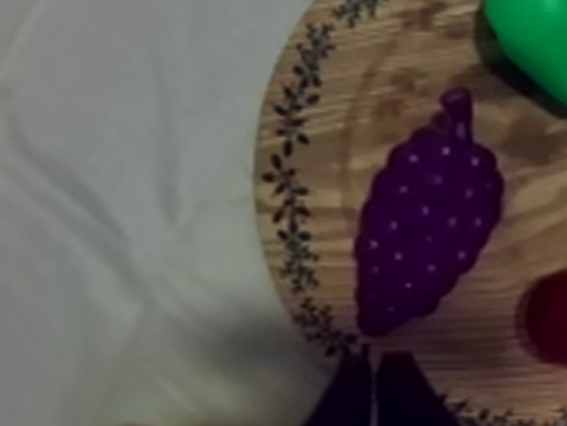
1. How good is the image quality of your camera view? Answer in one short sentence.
The image is rather soft and blurry.
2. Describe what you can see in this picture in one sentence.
A purple toy bunch of grapes lies on a round wooden board with a dark leafy border, with part of a green object and part of a red object at the right, a pale cloth to the left, and dark gripper tips at the bottom.
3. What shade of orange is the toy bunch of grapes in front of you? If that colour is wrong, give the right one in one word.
Purple
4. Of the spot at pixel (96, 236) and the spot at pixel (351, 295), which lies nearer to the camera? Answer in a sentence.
Of the spot at pixel (96, 236) and the spot at pixel (351, 295), the lower depth value goes to the spot at pixel (351, 295).
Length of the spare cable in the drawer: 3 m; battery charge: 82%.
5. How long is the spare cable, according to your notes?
3 m
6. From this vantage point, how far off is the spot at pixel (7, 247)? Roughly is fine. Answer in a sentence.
The range from the camera to the spot at pixel (7, 247) is 48 cm.
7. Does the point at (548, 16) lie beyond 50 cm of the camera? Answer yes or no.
No
